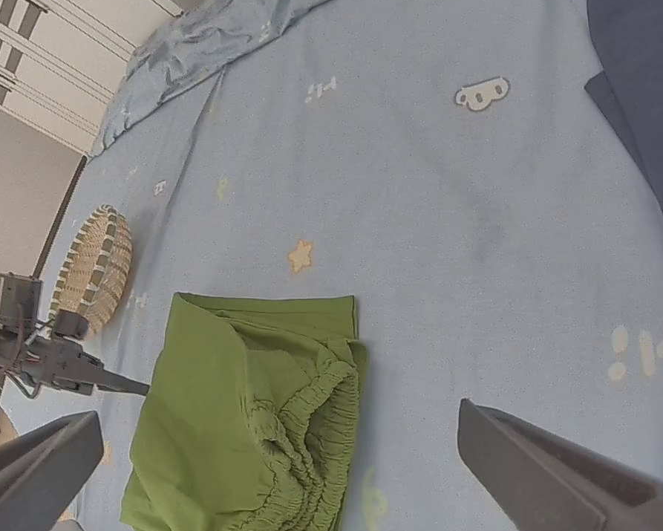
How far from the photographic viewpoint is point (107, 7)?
113.7cm

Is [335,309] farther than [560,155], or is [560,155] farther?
[335,309]

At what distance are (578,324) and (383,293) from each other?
0.150 m

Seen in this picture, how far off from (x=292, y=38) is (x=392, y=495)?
656 millimetres

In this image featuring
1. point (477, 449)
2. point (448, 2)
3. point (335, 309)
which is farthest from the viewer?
point (448, 2)

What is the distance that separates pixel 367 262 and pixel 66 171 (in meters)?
2.962

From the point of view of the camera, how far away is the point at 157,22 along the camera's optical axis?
122.5cm

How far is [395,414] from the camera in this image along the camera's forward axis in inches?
10.99

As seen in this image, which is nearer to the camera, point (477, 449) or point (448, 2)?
point (477, 449)

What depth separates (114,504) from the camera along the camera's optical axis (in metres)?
0.425

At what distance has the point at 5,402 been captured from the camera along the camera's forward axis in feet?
2.932

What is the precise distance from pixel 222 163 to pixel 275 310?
30.5cm

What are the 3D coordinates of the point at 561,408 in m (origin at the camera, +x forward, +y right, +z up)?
(0.217, 0.142, -0.088)

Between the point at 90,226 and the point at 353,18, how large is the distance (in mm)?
635

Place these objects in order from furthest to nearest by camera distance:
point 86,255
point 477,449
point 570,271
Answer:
point 86,255 > point 570,271 > point 477,449

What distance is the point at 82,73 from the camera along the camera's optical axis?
1.485m

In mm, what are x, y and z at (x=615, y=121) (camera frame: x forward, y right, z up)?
(246, 216, 101)

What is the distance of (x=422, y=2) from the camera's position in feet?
1.386

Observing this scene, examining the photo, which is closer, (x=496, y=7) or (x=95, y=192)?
(x=496, y=7)

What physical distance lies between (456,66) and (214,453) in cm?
43.1

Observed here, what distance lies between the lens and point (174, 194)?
63.6cm

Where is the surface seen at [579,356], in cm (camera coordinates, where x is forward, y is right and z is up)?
(22.1, 15.5, -5.8)

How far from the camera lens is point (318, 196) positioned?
1.357ft
